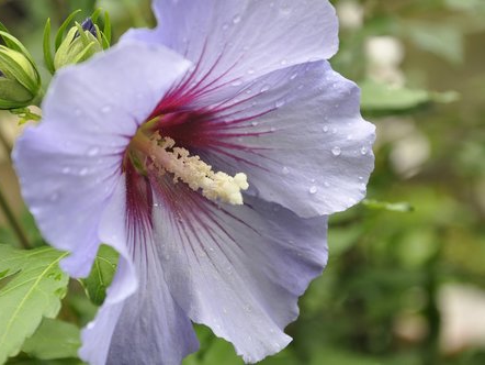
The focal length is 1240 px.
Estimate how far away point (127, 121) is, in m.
0.30
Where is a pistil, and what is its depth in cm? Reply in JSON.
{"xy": [190, 169], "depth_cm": 33.8}
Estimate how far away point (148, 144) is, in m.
0.34
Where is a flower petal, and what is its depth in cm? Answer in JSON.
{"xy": [88, 142], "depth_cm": 29.4}
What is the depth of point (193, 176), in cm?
33.7
